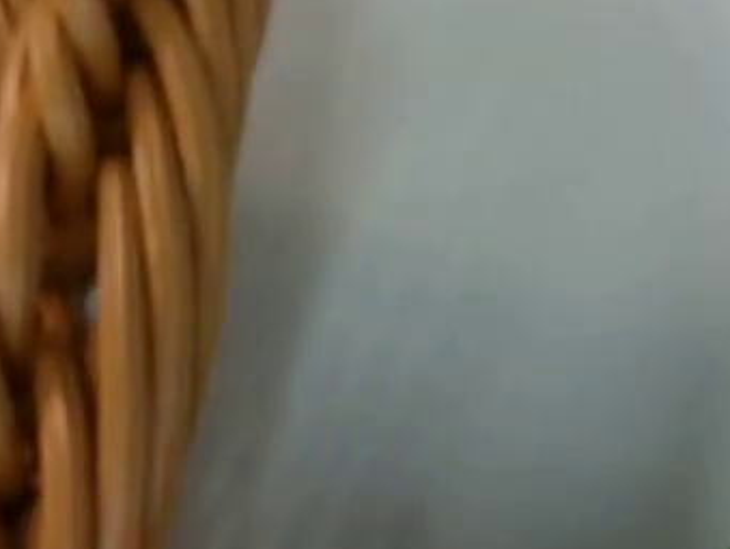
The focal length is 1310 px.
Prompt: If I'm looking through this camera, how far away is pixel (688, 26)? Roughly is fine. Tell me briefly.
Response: Pixel (688, 26) lies at roughly 0.15 meters from the camera.

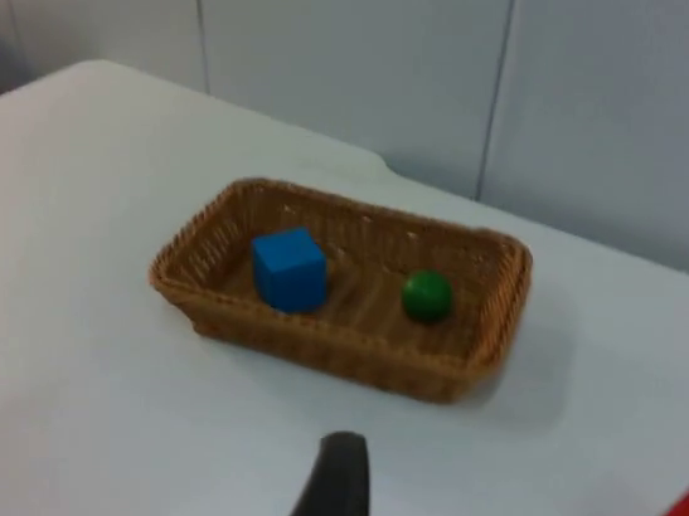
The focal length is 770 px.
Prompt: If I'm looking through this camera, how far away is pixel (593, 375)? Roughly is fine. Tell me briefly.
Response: Pixel (593, 375) lies at roughly 0.63 meters from the camera.

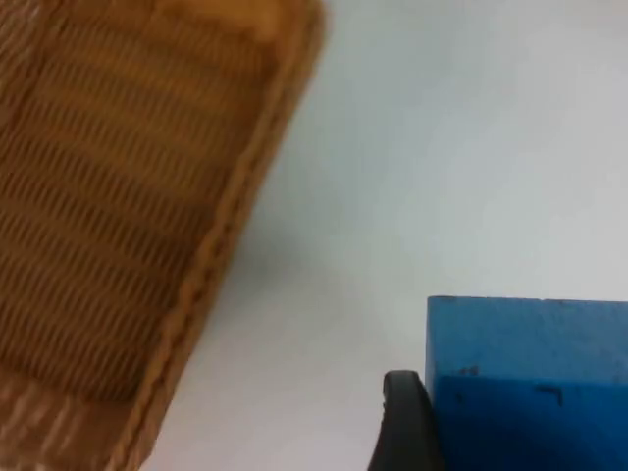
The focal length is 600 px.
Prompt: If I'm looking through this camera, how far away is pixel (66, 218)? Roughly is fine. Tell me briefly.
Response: Pixel (66, 218) lies at roughly 0.35 meters from the camera.

